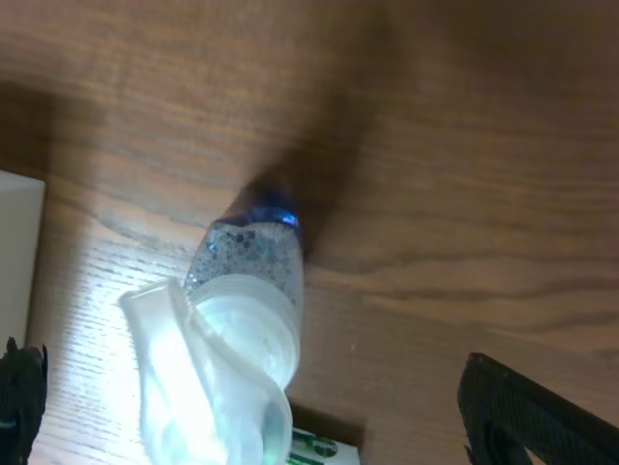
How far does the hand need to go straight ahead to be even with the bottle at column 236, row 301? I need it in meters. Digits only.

0.039

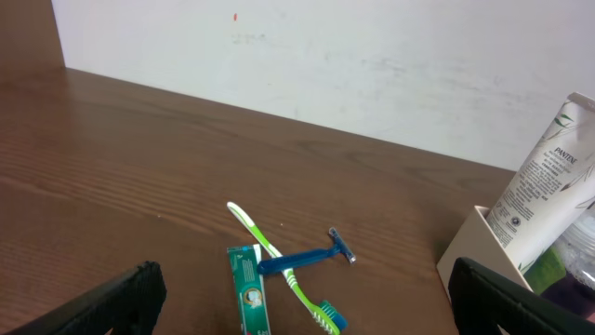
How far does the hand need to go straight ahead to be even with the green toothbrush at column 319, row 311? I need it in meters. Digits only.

0.108

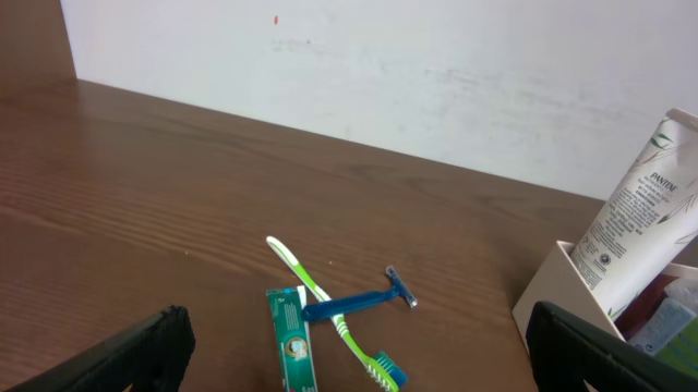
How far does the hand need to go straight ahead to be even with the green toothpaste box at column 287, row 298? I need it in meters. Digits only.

0.155

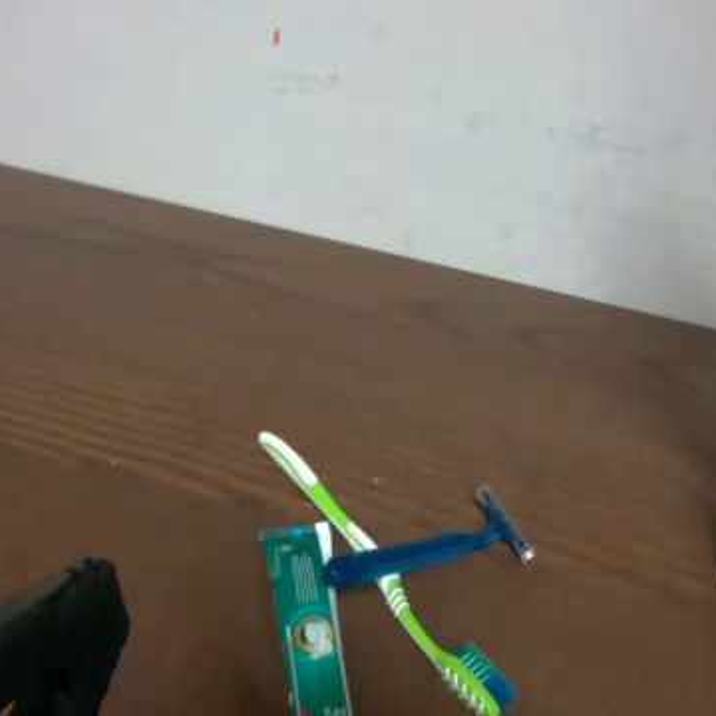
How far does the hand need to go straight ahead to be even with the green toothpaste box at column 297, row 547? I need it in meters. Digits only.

0.154

